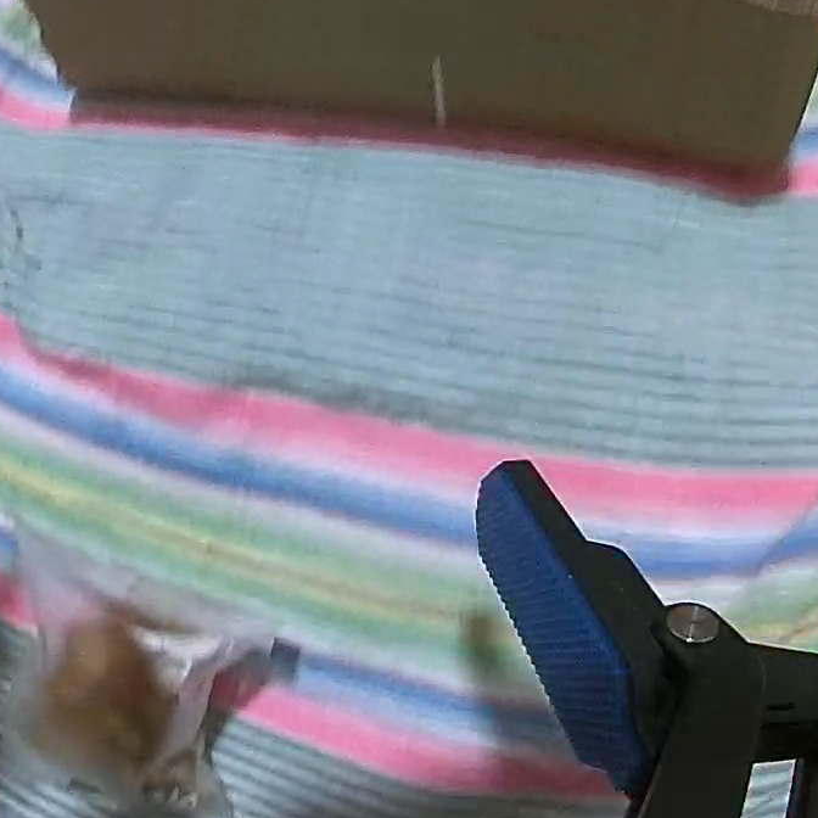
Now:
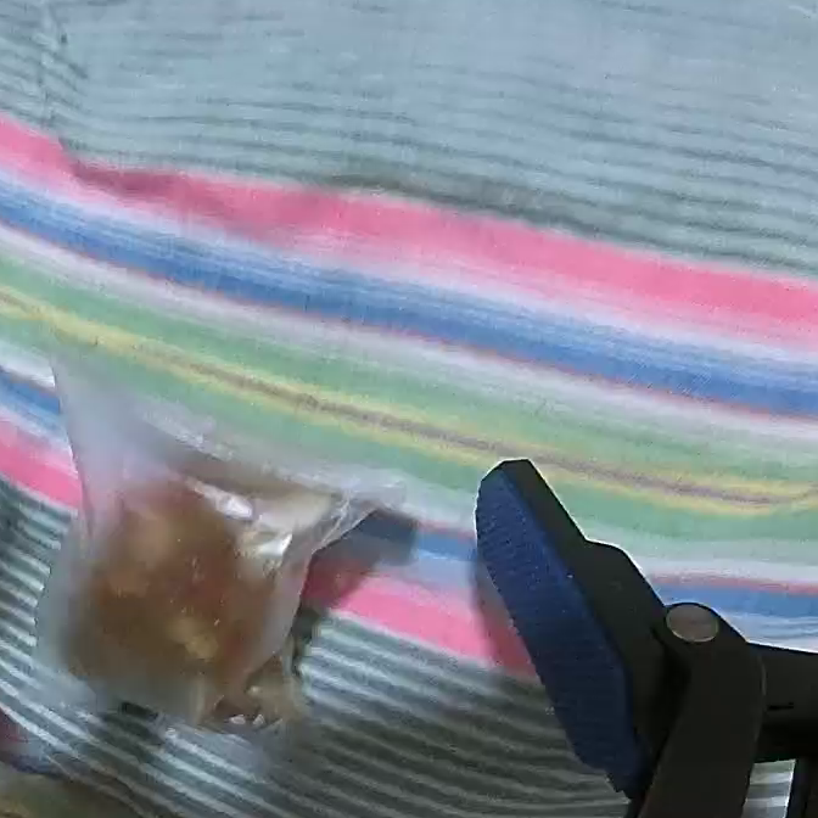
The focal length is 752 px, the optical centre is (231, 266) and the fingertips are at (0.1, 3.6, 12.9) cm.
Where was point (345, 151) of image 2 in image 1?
[244, 358]
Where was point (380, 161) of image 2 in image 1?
[272, 368]
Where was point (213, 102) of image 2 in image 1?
[142, 307]
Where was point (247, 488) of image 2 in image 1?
[160, 627]
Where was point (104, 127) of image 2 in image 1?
[53, 317]
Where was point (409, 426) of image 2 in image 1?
[295, 575]
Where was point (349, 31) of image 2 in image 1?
[254, 250]
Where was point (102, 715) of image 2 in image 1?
[54, 787]
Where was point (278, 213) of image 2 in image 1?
[191, 405]
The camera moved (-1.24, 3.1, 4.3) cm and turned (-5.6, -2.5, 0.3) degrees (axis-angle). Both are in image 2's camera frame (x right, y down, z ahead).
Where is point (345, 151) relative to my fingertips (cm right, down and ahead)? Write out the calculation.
Same point in image 1: (244, 358)
Lens distortion: small
Without the rotation = (244, 358) rotated by (5.6, 2.5, -0.3) degrees = (277, 284)
Shift in y = 284 − 151 = 133 px
Pixels from centre = 284 − 266 = 18 px
Depth = (focal length × move down − pixels from centre × move ahead) / shift = (752 × 3.1 − 18 × 4.3) / 133 = (2331.2 − 77.4) / 133 = 2253.8 / 133 = 16.9 cm
Right of the camera = (x − centre x) × depth / focal length = (345 − 231) × 16.9 / 752 = 2.6 cm
Down from the camera = (y − centre y) × depth / focal length = (151 − 266) × 16.9 / 752 = -2.6 cm
From the fingertips = (right, down, depth) − fingertips = (2.6, -2.6, 16.9) − (0.1, 3.6, 12.9) = (2.5, -6.2, 4.0) cm
Between the fingers? no
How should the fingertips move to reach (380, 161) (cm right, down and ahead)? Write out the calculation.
Same point in image 1: (272, 368)
Lens distortion: small
Without the rotation = (272, 368) rotated by (5.6, 2.5, -0.3) degrees = (305, 294)
Shift in y = 294 − 161 = 133 px
Pixels from centre = 294 − 266 = 28 px
Depth = (focal length × move down − pixels from centre × move ahead) / shift = (752 × 3.1 − 28 × 4.3) / 133 = (2331.2 − 120.4) / 133 = 2210.8 / 133 = 16.6 cm
Right of the camera = (x − centre x) × depth / focal length = (380 − 231) × 16.6 / 752 = 3.3 cm
Down from the camera = (y − centre y) × depth / focal length = (161 − 266) × 16.6 / 752 = -2.3 cm
From the fingertips = (right, down, depth) − fingertips = (3.3, -2.3, 16.6) − (0.1, 3.6, 12.9) = (3.2, -5.9, 3.7) cm
Between the fingers? no
